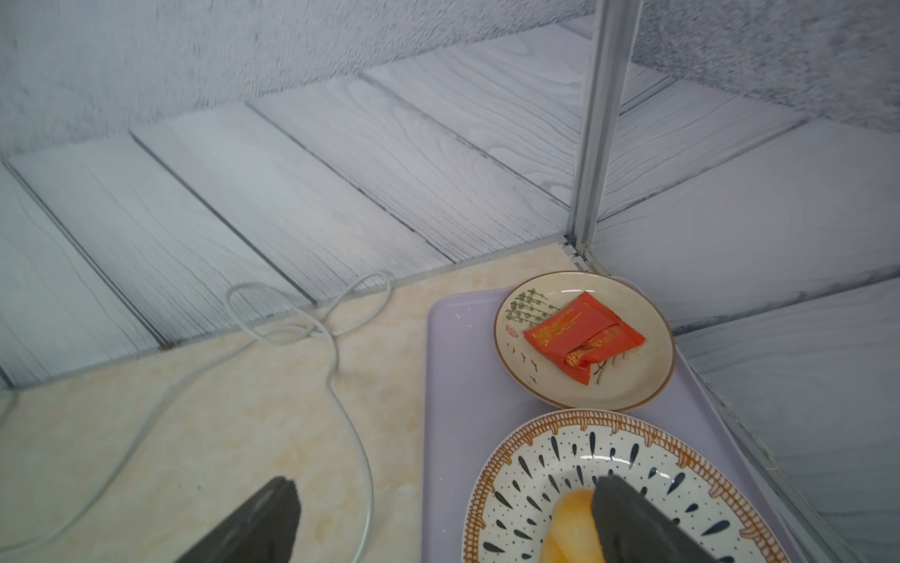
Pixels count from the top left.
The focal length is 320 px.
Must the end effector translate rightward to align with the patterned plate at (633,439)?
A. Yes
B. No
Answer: A. Yes
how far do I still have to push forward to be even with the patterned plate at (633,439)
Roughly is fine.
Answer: 5 in
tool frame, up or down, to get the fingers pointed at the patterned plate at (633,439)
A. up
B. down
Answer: B. down
